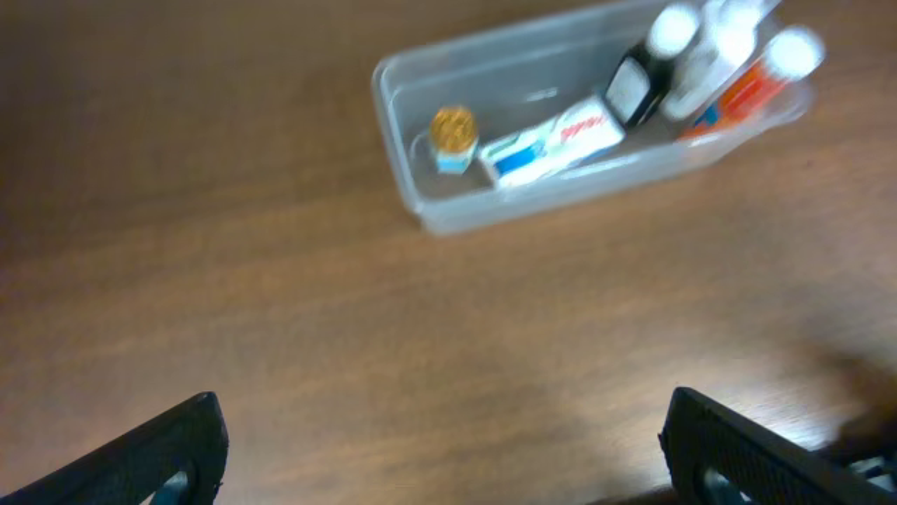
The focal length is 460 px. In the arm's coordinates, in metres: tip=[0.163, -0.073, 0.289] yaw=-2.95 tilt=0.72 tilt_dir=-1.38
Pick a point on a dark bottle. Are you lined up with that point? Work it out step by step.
Dark bottle: pixel (642, 76)
Going straight down, the gripper lands at: (447, 385)
Error right in the picture ≈ 0.160 m
Error up in the picture ≈ 0.252 m
Picture right, in the arm's axes = (cos(yaw), sin(yaw)) = (cos(-2.95), sin(-2.95)) = (-0.982, -0.190)
Picture up, in the arm's axes = (-sin(yaw), cos(yaw)) = (0.190, -0.982)
Move = error right * picture right + error up * picture up = 0.160 * (-0.982, -0.190) + 0.252 * (0.190, -0.982) = (-0.109, -0.278) m
Target = tip + move = (0.163, -0.073) + (-0.109, -0.278) = (0.054, -0.351) m
Length of the move = sqrt((-0.109)^2 + (-0.278)^2) = 0.299 m
Lined up (within 0.02 m)? 0.299 >= 0.02, so no
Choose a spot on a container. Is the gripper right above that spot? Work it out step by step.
Container: pixel (519, 70)
Going straight down, the gripper lands at: (447, 385)
Error right in the picture ≈ 0.059 m
Error up in the picture ≈ 0.268 m
Picture right, in the arm's axes = (cos(yaw), sin(yaw)) = (cos(-2.95), sin(-2.95)) = (-0.982, -0.190)
Picture up, in the arm's axes = (-sin(yaw), cos(yaw)) = (0.190, -0.982)
Move = error right * picture right + error up * picture up = 0.059 * (-0.982, -0.190) + 0.268 * (0.190, -0.982) = (-0.007, -0.274) m
Target = tip + move = (0.163, -0.073) + (-0.007, -0.274) = (0.156, -0.347) m
Length of the move = sqrt((-0.007)^2 + (-0.274)^2) = 0.274 m
Lined up (within 0.02 m)? 0.274 >= 0.02, so no
